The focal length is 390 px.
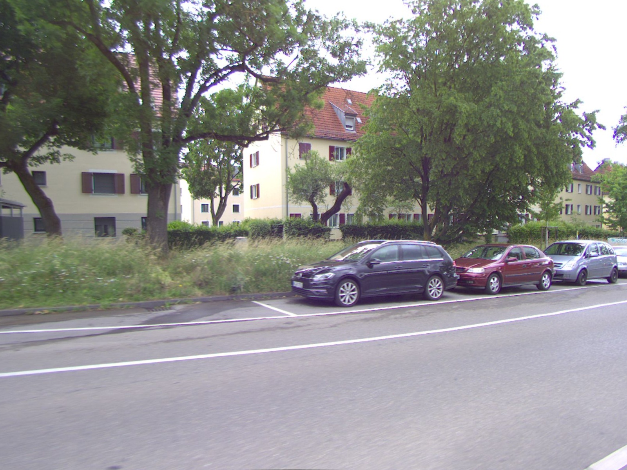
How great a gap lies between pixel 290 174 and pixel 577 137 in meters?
15.8

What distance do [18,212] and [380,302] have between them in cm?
2449

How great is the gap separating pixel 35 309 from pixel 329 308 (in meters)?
5.79

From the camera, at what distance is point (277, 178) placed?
32313mm

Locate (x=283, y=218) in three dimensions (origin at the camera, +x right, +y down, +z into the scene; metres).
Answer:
(-2.56, -1.34, 32.10)

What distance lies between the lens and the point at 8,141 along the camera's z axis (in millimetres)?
14227

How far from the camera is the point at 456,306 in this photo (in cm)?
878

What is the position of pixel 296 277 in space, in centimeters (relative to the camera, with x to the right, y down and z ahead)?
(-41, 97, 911)

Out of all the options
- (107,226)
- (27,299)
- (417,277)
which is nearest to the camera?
(27,299)

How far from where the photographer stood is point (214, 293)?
9170 mm

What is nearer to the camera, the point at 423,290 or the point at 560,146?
the point at 423,290

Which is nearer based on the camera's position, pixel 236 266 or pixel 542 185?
pixel 236 266

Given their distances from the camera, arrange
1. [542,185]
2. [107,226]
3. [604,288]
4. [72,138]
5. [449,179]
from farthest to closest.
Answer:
[107,226], [542,185], [72,138], [449,179], [604,288]

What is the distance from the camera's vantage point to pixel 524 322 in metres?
7.23

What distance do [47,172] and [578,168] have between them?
66.9m

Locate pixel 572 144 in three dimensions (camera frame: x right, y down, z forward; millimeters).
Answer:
(10957, -3678, 16908)

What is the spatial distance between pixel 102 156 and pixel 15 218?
734 cm

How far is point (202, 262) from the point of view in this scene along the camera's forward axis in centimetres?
1069

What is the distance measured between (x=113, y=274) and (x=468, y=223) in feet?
51.7

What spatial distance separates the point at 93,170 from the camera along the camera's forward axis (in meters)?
24.7

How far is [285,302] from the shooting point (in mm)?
8734

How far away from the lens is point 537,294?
1090cm

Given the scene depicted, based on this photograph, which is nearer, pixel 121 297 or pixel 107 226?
pixel 121 297
